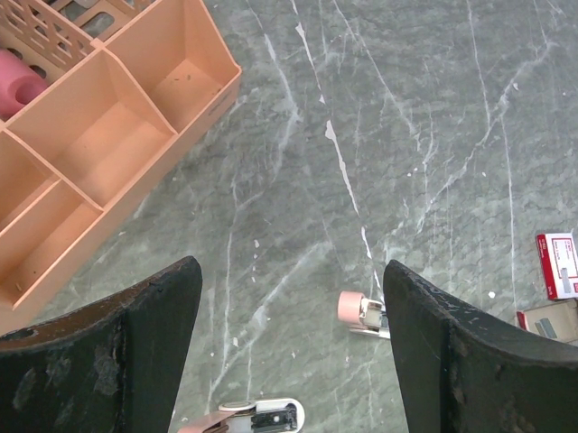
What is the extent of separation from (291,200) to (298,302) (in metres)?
0.092

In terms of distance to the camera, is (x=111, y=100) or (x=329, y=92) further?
(x=329, y=92)

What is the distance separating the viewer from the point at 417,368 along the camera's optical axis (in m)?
0.101

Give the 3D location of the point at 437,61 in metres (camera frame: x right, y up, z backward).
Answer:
(0.174, 0.181, -0.447)

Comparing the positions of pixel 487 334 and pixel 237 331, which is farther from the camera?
pixel 237 331

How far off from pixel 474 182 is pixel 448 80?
0.126m

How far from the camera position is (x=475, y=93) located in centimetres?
44.7

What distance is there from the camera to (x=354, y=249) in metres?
0.359

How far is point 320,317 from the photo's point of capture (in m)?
0.334

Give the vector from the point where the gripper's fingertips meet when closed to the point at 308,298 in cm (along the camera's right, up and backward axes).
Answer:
(1.6, -5.2, -18.7)

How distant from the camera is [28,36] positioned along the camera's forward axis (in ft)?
1.055

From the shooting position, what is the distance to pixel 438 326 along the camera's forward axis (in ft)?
0.279

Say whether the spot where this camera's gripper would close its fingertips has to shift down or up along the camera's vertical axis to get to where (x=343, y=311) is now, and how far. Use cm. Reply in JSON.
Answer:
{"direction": "down", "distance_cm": 4.9}

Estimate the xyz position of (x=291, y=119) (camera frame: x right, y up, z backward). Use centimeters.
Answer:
(0.3, 9.5, -38.2)

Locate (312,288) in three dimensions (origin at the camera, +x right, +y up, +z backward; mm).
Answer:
(20, -63, -340)

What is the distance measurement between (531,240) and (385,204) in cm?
17.4

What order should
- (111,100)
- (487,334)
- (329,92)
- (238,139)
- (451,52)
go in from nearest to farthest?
(487,334) < (111,100) < (238,139) < (329,92) < (451,52)

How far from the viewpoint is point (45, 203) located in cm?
26.0

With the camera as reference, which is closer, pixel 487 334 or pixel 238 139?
pixel 487 334

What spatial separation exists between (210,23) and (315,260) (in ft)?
0.698

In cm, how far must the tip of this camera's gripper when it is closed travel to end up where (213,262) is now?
19.0

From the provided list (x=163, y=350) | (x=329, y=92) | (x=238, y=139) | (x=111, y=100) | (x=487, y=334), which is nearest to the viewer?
(x=487, y=334)

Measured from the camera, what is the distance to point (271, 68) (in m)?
0.393

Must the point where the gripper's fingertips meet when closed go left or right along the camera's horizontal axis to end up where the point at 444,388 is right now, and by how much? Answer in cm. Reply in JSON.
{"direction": "right", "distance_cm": 3.2}

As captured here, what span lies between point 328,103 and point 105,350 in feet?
1.167

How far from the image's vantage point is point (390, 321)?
133 millimetres

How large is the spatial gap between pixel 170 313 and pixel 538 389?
95 millimetres
